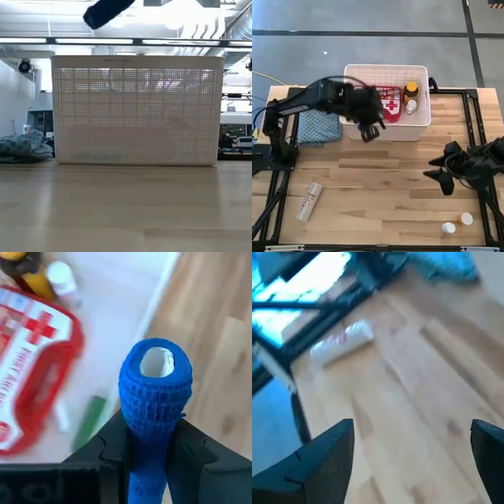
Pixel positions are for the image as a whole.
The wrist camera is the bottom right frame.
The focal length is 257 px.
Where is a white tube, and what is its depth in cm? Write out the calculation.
Location: (341, 342)
Opposite edges: (310, 360), (370, 327)
Size in the image = sqrt((370 - 310)**2 + (360 - 327)**2) = 68 px
Physical size ~ 16.7 cm
Distance = focal length * physical size / size in the image = 257 * 16.7 / 68 = 63.1 cm
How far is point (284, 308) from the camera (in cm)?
61.1
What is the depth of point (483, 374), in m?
0.427
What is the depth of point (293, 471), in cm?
6.3
